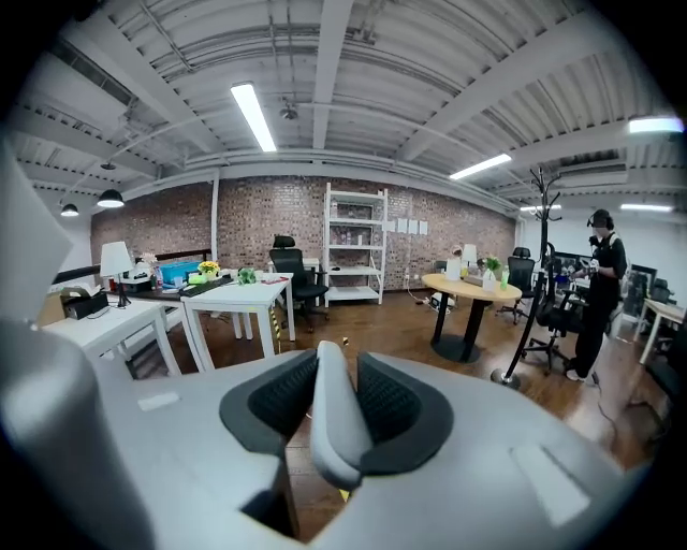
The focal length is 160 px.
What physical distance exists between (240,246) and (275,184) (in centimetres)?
139.3

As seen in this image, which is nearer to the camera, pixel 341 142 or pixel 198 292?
pixel 198 292

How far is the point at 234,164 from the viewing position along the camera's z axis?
256.0 centimetres

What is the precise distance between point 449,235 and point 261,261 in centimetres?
441.3

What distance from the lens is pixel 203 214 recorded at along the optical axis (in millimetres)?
2650

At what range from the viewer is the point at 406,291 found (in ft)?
11.884

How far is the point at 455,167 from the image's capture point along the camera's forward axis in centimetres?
290.6

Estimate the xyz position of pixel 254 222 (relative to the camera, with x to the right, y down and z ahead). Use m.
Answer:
(-1.625, -0.931, 2.882)

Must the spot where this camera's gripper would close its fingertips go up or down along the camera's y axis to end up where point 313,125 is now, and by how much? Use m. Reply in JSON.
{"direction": "up", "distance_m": 1.996}

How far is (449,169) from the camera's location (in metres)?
3.080

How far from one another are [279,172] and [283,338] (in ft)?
9.517

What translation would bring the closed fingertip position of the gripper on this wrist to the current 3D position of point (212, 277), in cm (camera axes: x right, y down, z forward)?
(-109.5, 0.7, 109.7)

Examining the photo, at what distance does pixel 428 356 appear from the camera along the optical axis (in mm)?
1432

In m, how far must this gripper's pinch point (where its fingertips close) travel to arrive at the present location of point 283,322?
2.193

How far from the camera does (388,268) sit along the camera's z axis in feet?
11.286

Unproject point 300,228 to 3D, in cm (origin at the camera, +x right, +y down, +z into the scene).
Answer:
(-74.8, -82.4, 303.6)

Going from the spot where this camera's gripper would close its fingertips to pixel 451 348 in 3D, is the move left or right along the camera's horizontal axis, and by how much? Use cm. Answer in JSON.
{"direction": "right", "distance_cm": 125.5}

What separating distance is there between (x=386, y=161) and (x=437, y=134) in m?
1.060

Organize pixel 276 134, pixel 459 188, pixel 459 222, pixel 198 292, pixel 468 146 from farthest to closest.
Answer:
pixel 459 222, pixel 459 188, pixel 276 134, pixel 468 146, pixel 198 292

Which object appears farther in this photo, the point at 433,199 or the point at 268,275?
the point at 433,199

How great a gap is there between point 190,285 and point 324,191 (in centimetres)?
272.3

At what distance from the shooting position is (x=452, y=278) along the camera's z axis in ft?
4.956

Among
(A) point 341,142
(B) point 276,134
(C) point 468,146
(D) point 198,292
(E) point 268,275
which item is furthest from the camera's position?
(A) point 341,142

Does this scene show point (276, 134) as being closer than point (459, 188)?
Yes

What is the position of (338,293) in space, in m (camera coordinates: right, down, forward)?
(-0.003, 0.413, 2.894)

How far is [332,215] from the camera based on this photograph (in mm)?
2541

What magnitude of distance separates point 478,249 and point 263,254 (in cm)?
562.7
